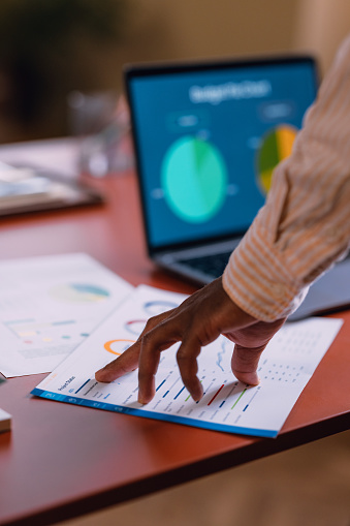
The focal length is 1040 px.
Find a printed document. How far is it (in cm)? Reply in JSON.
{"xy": [212, 372], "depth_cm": 97.0}
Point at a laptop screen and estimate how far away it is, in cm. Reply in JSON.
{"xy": [213, 142], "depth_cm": 130.5}
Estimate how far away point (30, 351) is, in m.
0.997
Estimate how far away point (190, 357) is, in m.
0.886
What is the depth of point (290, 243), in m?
0.845
